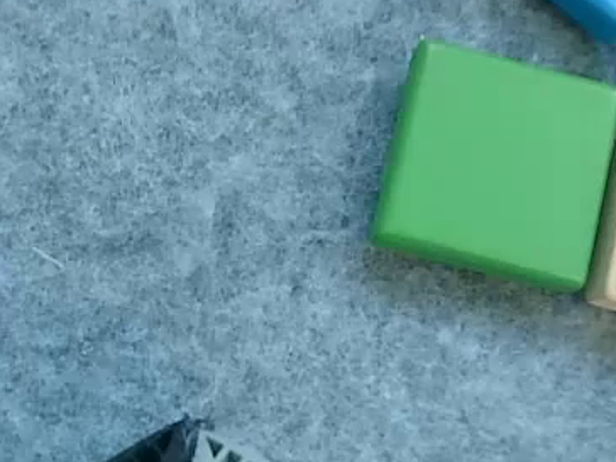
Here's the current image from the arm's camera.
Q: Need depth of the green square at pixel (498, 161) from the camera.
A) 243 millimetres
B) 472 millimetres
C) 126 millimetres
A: C)
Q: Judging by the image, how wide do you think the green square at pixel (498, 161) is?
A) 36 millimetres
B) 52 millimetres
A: A)
